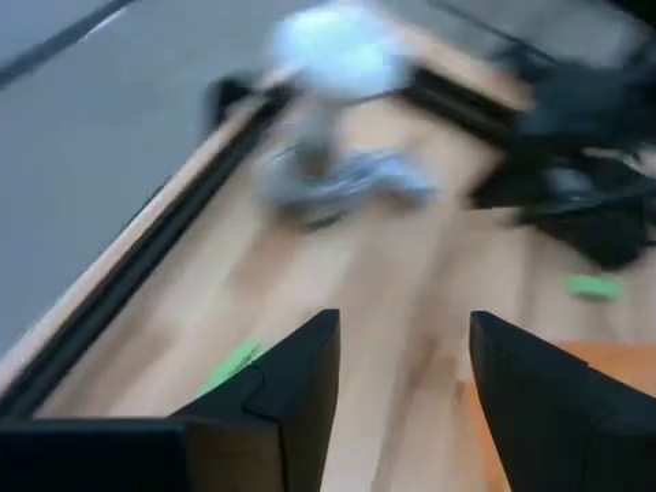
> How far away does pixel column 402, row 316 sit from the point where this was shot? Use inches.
15.8 in
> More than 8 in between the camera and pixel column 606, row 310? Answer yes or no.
yes
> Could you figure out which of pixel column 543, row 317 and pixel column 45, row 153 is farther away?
pixel column 45, row 153
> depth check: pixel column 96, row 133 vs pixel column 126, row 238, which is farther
pixel column 96, row 133
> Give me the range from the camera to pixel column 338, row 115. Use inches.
13.7 in
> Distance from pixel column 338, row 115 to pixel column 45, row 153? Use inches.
55.4 in
